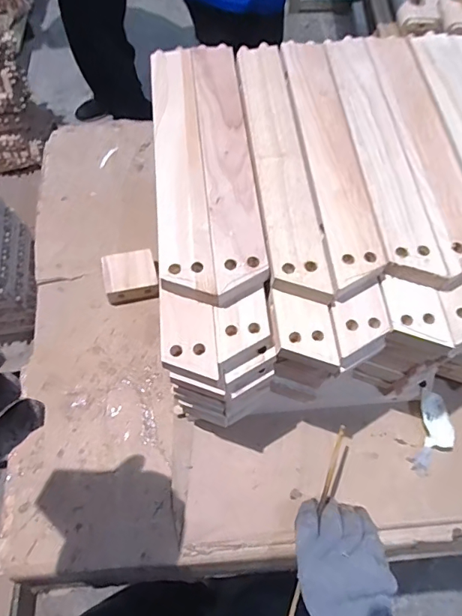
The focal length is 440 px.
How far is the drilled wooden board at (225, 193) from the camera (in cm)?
41.1
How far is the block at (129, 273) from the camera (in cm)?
55.5
